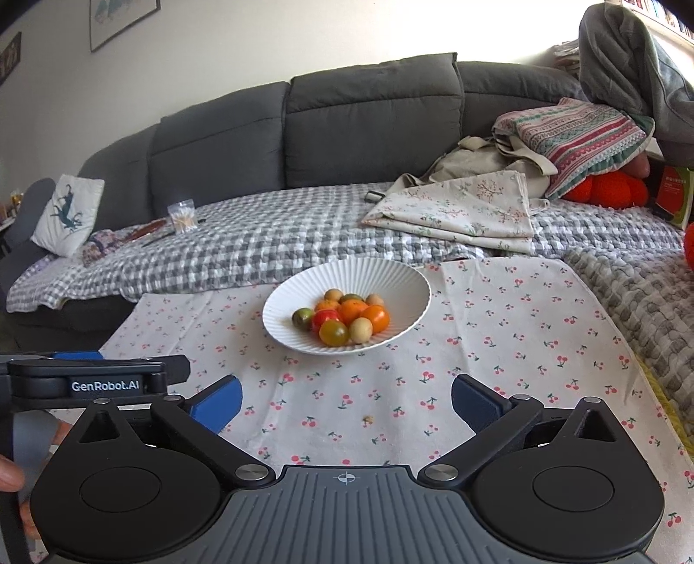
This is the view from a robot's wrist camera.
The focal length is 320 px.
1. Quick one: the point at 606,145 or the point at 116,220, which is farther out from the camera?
the point at 116,220
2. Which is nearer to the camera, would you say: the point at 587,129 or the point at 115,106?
It's the point at 587,129.
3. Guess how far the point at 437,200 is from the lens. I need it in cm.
Close to 63.9 centimetres.
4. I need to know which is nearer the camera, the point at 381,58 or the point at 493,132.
It's the point at 493,132.
